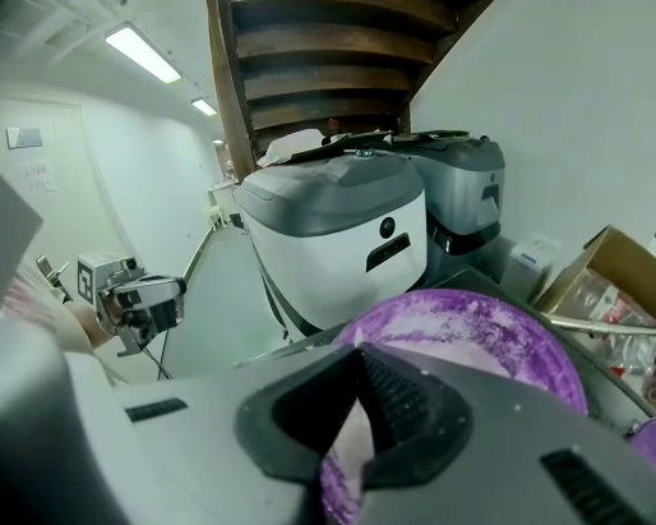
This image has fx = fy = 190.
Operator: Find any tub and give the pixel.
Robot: (485, 327)
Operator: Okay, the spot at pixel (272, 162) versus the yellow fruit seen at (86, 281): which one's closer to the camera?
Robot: can't see any yellow fruit
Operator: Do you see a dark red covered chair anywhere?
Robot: nope
